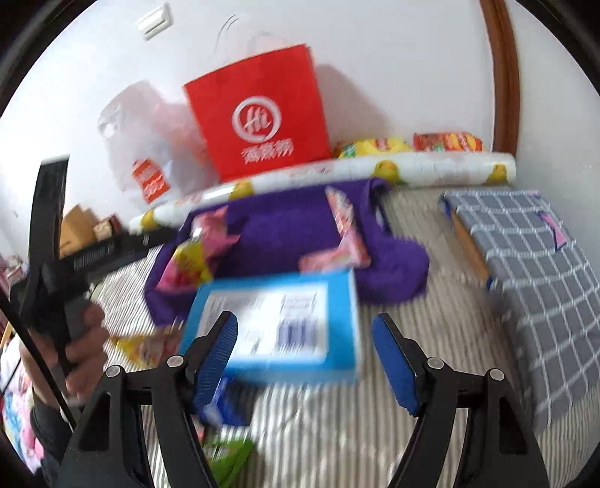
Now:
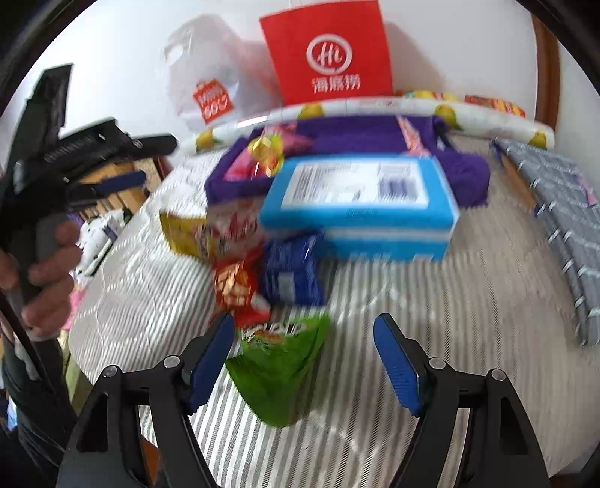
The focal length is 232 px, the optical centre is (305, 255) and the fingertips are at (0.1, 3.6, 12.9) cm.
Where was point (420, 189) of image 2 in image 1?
[321, 331]
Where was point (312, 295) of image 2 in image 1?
[234, 422]
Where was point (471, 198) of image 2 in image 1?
[404, 295]
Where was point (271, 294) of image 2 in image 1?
[202, 419]
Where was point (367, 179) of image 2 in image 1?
[267, 322]
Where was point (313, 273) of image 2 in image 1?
[231, 405]
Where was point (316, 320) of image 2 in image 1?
[240, 442]
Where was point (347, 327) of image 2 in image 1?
[265, 453]
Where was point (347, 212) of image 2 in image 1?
[245, 367]
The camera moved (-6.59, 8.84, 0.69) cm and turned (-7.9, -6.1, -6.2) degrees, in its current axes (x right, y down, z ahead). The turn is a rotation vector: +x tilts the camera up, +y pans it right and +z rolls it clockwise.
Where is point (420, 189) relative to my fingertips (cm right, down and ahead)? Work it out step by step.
Match in image 1: (321, 331)
Lens distortion: too large to triangulate
Depth ≈ 16.3 cm
Right of the camera ≈ 9.2 cm
Down from the camera ≈ -5.3 cm
Offset = (right, down, depth) - fingertips = (9.2, -5.3, 16.3) - (0.1, 3.6, 12.9) = (9.1, -8.9, 3.4) cm
Between the fingers? no
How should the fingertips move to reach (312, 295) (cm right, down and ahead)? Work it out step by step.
Match in image 1: (234, 422)
Lens distortion: too large to triangulate
Depth ≈ 18.1 cm
Right of the camera = (x - centre x) * depth / focal length = (312 - 305) * 18.1 / 232 = 0.5 cm
Down from the camera = (y - centre y) * depth / focal length = (295 - 255) * 18.1 / 232 = 3.1 cm
Offset = (right, down, depth) - fingertips = (0.5, 3.1, 18.1) - (0.1, 3.6, 12.9) = (0.4, -0.5, 5.2) cm
Between the fingers? no
